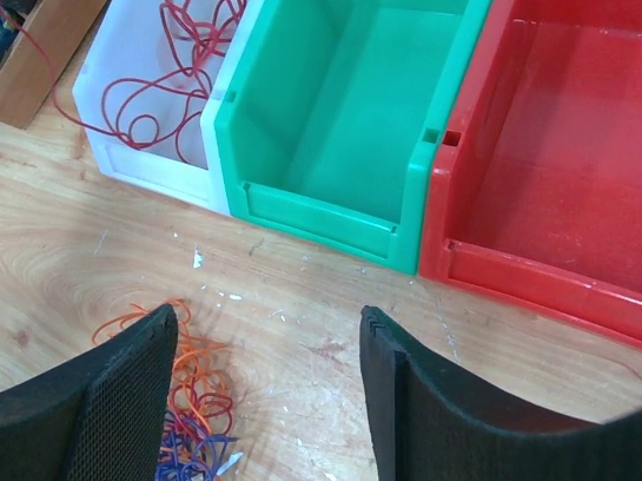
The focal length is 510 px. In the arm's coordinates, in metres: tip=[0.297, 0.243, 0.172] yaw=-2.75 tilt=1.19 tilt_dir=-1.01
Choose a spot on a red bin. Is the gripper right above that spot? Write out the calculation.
Red bin: pixel (611, 179)
Going straight down, the gripper lands at: (388, 359)
Error right in the image ≈ 0.124 m
Error up in the image ≈ 0.088 m
Image right, in the arm's axes = (cos(yaw), sin(yaw)) = (cos(-2.75), sin(-2.75)) = (-0.924, -0.382)
Image up, in the arm's axes = (-sin(yaw), cos(yaw)) = (0.382, -0.924)
Move = error right × image right + error up × image up = 0.124 × (-0.924, -0.382) + 0.088 × (0.382, -0.924) = (-0.081, -0.129) m
Goal = tip + move = (0.297, 0.243) + (-0.081, -0.129) = (0.216, 0.114) m
Length of the move = √((-0.081)² + (-0.129)²) = 0.152 m
Lined up (within 0.02 m)? 0.152 ≥ 0.02, so no
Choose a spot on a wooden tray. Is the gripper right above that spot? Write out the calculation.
Wooden tray: pixel (60, 25)
Going straight down, the gripper lands at: (388, 359)
Error right in the image ≈ -0.258 m
Error up in the image ≈ 0.283 m
Image right, in the arm's axes = (cos(yaw), sin(yaw)) = (cos(-2.75), sin(-2.75)) = (-0.924, -0.382)
Image up, in the arm's axes = (-sin(yaw), cos(yaw)) = (0.382, -0.924)
Move = error right × image right + error up × image up = -0.258 × (-0.924, -0.382) + 0.283 × (0.382, -0.924) = (0.346, -0.163) m
Goal = tip + move = (0.297, 0.243) + (0.346, -0.163) = (0.643, 0.080) m
Length of the move = √(0.346² + (-0.163)²) = 0.382 m
Lined up (within 0.02 m)? 0.382 ≥ 0.02, so no
